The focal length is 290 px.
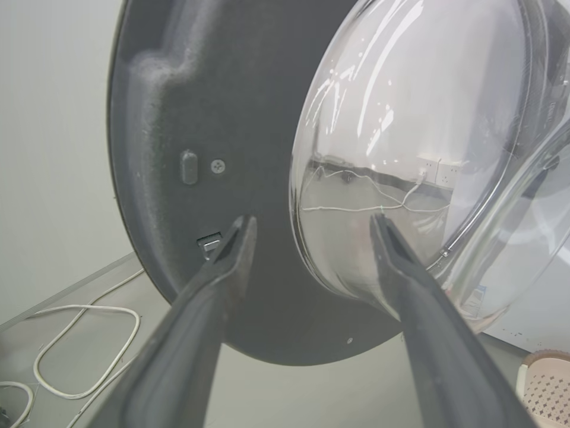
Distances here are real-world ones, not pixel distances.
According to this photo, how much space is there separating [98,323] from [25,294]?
18.0cm

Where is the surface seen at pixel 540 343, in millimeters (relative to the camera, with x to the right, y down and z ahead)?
(481, 248, 493)

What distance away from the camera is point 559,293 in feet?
1.421

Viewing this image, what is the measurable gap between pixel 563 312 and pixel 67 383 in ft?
3.236

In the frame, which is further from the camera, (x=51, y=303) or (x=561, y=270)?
(x=51, y=303)

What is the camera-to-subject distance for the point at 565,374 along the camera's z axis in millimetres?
401

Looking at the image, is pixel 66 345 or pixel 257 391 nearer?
pixel 257 391

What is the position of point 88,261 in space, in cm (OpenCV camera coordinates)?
(-53.0, 12.7, 84.3)

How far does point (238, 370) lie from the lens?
2.091ft

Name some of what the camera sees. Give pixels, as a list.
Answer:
- white cable (95,311)

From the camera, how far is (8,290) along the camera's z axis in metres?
0.729

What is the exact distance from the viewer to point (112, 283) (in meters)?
0.926

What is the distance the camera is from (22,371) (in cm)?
69.4

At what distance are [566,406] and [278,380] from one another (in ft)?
1.666

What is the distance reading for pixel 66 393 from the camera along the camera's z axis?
2.116ft

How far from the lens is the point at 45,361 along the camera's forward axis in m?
0.715

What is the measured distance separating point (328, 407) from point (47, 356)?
660mm
